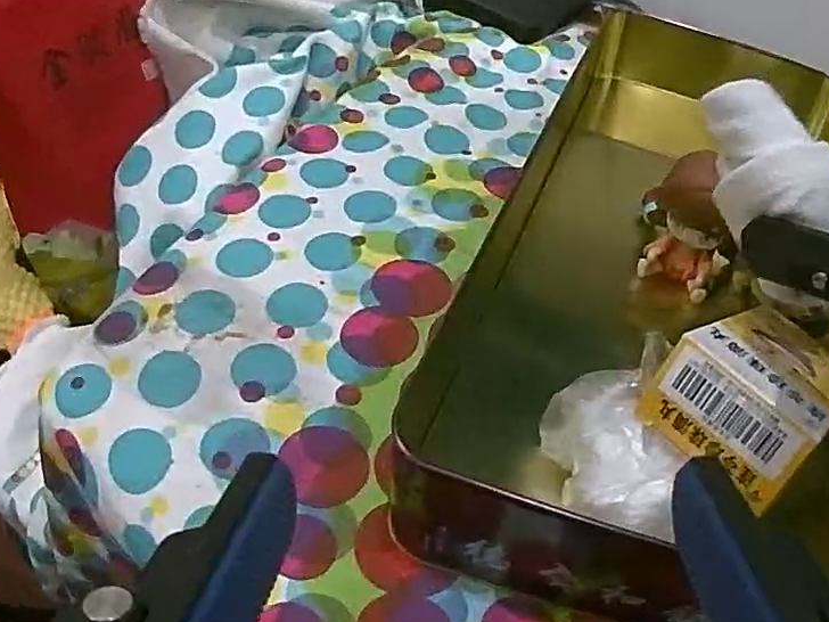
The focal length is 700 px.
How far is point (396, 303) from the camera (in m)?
0.279
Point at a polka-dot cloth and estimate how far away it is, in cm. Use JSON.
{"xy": [306, 204], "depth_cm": 31.8}
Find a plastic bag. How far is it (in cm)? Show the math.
Position in the image: (622, 466)
Endpoints: (563, 491), (663, 439)
Size in the image = sqrt((663 - 563)**2 + (491 - 439)**2) = 113 px
True size ~ 3.3 cm
Distance from the camera = focal length * true size / size in the image = 700 * 3.3 / 113 = 20.4 cm
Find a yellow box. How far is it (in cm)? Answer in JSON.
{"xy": [749, 390], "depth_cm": 18.0}
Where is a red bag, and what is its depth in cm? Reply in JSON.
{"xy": [40, 30], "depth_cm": 31.2}
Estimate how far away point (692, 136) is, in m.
0.403
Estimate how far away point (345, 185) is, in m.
0.332
